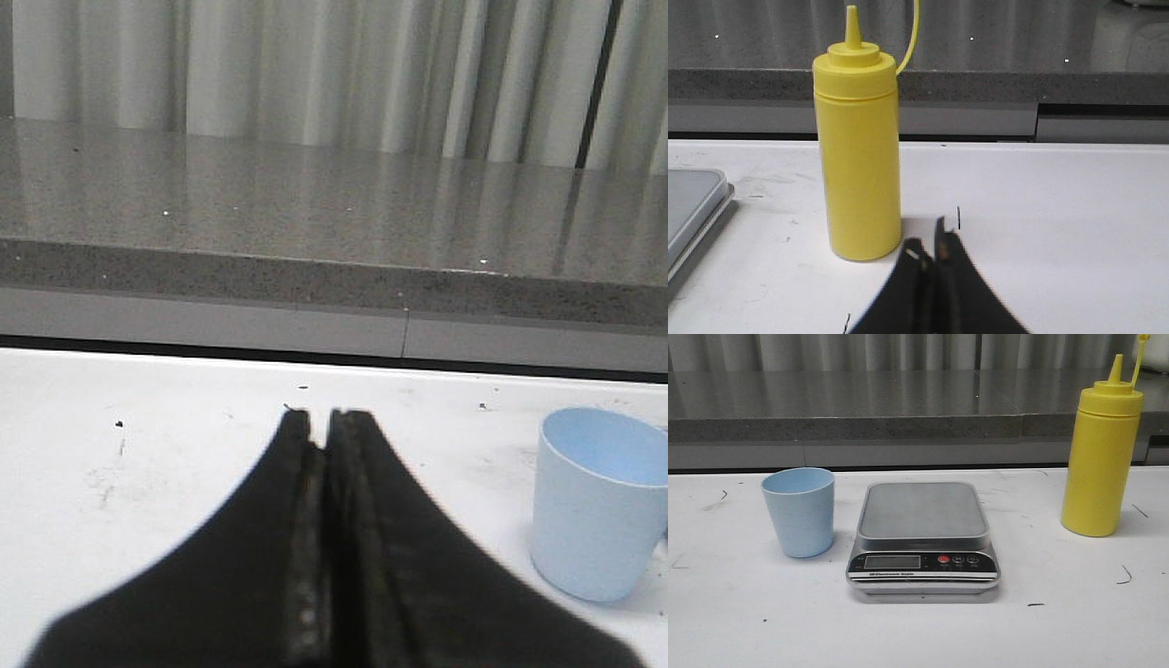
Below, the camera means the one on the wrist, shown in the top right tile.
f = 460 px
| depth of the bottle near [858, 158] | 0.349 metres |
